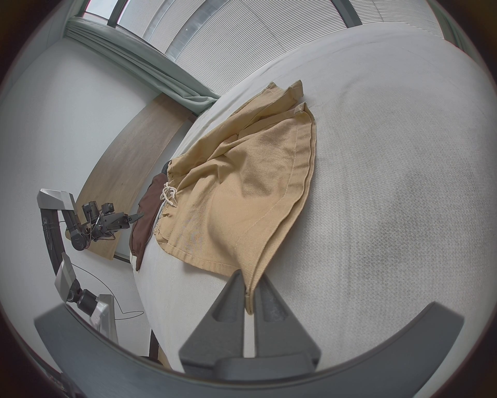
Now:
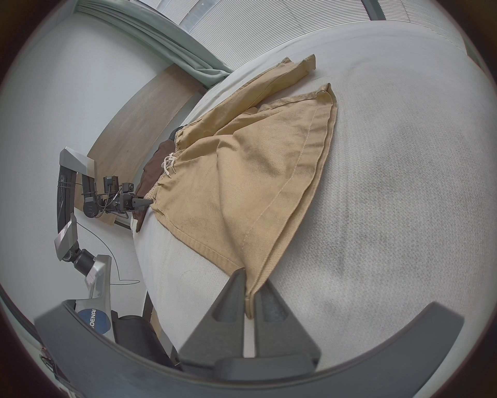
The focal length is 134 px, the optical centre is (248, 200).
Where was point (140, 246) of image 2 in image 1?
[142, 287]
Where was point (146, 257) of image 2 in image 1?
[149, 301]
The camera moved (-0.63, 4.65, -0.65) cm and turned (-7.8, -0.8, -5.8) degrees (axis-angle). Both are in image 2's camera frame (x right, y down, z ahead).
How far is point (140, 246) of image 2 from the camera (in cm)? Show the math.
Same point in image 1: (142, 287)
Lens distortion: too large to triangulate
Depth ≈ 35.6 cm
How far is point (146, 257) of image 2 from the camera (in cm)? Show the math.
Same point in image 1: (149, 301)
Lens distortion: too large to triangulate
Depth ≈ 27.8 cm
